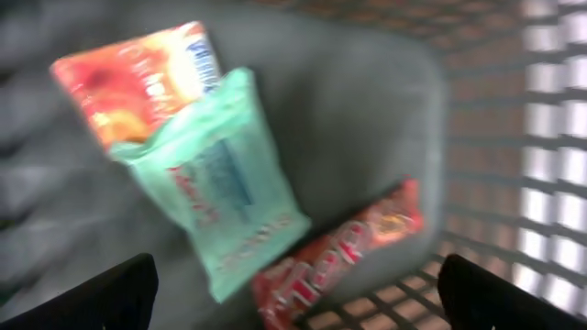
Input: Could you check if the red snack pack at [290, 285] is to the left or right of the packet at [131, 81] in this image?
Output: Right.
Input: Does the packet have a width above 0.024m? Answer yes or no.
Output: Yes.
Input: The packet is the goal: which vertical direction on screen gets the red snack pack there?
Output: Up.
